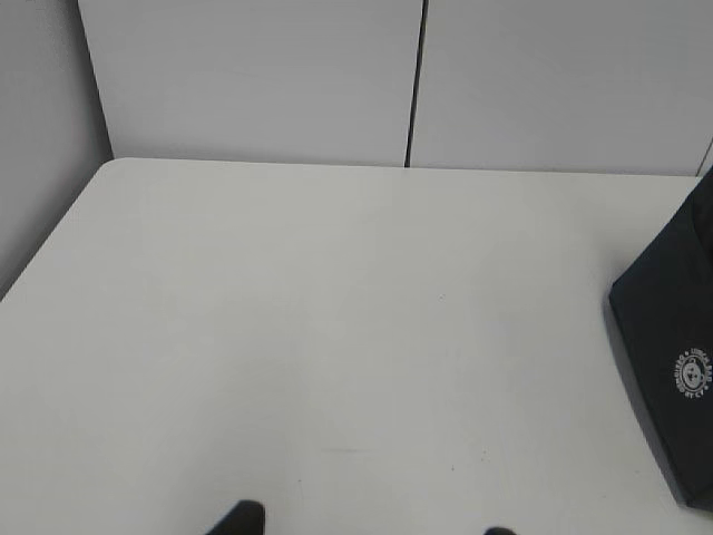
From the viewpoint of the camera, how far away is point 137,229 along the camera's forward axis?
61.1cm

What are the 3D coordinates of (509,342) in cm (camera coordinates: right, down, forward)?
(13.8, 8.4, 49.5)

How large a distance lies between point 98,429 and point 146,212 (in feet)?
0.95

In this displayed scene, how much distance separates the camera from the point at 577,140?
0.73 m

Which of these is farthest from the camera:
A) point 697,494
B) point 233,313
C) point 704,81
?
point 704,81

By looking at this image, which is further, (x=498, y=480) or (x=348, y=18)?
(x=348, y=18)

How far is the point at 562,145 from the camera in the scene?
28.94 inches

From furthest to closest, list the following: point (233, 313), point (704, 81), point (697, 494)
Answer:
point (704, 81) → point (233, 313) → point (697, 494)

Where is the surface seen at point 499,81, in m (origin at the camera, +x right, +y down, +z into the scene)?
(0.177, -0.206, 0.681)

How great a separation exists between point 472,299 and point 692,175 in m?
0.44

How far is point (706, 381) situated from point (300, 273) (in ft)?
1.16

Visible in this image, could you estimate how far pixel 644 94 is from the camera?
689 mm

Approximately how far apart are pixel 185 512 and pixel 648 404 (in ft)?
1.16

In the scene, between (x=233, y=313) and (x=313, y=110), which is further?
(x=313, y=110)

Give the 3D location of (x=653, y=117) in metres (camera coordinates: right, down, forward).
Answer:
(0.380, -0.168, 0.708)

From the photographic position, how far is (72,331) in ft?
1.60

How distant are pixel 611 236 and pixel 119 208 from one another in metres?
0.57

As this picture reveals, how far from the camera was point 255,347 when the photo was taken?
48.2cm

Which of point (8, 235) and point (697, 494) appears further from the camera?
point (8, 235)

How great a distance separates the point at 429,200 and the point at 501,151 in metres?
0.14

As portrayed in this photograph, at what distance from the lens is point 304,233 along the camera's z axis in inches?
24.25

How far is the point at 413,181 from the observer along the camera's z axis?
714 mm

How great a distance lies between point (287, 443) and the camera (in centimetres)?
40.9
